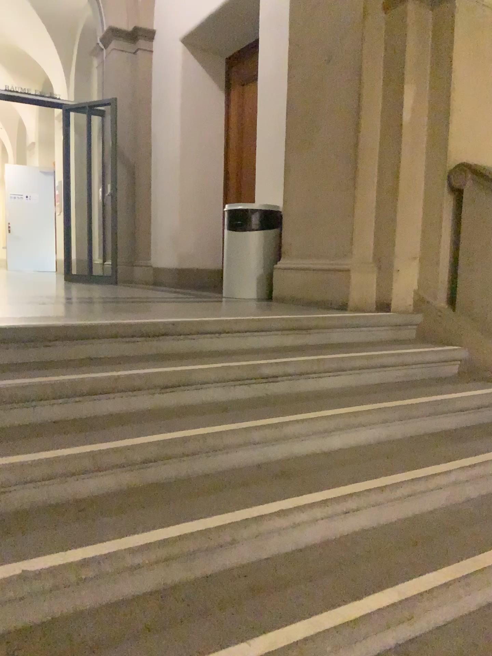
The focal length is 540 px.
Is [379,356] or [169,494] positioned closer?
[169,494]

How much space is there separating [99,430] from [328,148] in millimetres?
2312

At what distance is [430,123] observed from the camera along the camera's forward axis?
309 centimetres

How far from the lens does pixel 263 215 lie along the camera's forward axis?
415 centimetres

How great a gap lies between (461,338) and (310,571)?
1.81m

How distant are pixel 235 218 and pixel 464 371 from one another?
2195 millimetres

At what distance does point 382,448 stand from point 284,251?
6.43ft

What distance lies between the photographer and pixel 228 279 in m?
4.37

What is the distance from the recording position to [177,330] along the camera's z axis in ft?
8.07

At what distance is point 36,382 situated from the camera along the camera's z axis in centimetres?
191

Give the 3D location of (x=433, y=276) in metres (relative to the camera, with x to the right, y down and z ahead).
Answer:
(1.10, -0.26, 3.18)

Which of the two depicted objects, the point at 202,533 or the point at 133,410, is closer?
the point at 202,533

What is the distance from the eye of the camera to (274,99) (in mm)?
4422

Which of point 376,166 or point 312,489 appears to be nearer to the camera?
point 312,489

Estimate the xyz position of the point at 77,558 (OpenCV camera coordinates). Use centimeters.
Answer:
(-41, 58, 132)

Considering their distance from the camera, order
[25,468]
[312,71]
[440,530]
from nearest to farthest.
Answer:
[25,468] < [440,530] < [312,71]

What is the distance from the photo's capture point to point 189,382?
7.15ft

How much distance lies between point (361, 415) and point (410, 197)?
1550 mm

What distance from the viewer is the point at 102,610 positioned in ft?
4.50

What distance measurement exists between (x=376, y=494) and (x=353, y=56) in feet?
8.34

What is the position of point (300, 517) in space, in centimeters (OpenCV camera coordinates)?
(17, 61, 167)

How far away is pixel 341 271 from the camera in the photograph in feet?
10.9

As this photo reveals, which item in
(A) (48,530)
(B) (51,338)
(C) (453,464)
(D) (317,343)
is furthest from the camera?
(D) (317,343)
